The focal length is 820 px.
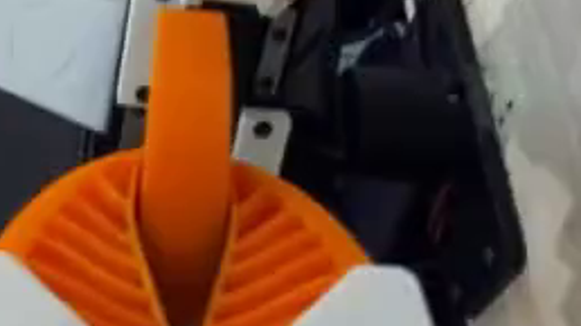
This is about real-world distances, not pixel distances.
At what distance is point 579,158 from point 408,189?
159mm

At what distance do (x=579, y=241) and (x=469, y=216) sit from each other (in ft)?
0.273

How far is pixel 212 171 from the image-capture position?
6.90 inches

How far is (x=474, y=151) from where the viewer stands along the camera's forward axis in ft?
1.448

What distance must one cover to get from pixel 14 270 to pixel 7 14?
19.6 cm

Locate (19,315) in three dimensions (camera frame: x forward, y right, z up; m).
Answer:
(0.142, -0.048, -0.027)

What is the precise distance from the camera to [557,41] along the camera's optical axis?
0.393 metres

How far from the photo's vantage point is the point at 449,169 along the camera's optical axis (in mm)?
455

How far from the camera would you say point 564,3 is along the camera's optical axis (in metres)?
0.391

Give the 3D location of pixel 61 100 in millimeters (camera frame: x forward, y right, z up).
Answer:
(319, -91, 25)

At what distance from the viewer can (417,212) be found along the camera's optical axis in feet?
1.671

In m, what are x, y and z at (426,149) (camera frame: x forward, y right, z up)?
(0.446, 0.069, 0.007)

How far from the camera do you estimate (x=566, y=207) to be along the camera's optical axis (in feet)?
1.232

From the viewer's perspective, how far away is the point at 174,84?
0.181 meters

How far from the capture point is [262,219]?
0.174 metres
